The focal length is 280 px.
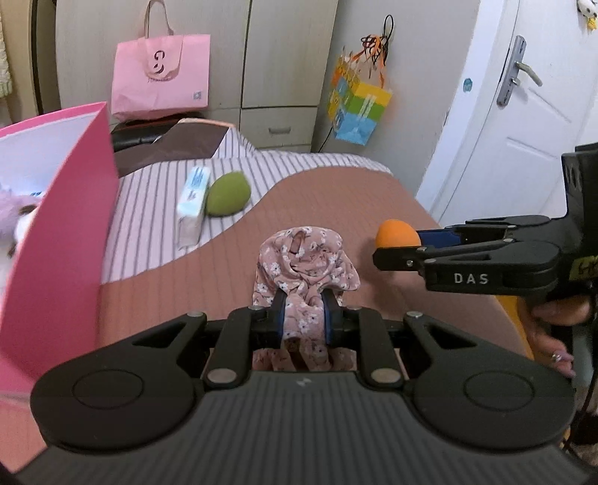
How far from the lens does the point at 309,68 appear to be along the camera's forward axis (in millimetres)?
991

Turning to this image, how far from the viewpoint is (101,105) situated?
0.743 feet

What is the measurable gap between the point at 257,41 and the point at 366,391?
1.072 m

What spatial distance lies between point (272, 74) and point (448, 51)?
26.22 inches

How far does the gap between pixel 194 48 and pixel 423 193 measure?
31.97 inches

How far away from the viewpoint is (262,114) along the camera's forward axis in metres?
1.053

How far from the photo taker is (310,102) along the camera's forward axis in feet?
3.609

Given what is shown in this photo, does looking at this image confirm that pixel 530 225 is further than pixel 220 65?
No

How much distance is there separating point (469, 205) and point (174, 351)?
0.949 metres

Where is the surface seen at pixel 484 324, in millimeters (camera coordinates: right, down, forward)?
(190, 98, 234)

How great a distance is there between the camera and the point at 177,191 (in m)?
0.307

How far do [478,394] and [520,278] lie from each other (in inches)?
3.82

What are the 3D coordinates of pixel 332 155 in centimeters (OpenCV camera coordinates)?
(5.2, -13.1, 46.8)

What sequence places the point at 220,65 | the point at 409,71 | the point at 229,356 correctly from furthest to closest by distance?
the point at 220,65
the point at 409,71
the point at 229,356

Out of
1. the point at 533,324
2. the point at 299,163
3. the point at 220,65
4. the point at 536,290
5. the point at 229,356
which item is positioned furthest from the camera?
the point at 220,65

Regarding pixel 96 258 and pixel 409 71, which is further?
pixel 409 71

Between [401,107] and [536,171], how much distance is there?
0.668 meters

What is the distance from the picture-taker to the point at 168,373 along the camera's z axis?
0.056 m

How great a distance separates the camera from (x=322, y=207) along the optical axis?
0.330 metres

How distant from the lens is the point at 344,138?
0.801 metres

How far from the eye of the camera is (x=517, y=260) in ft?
0.374

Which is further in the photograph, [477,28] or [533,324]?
[477,28]

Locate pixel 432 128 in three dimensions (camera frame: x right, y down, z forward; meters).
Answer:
(0.327, -0.256, 0.612)
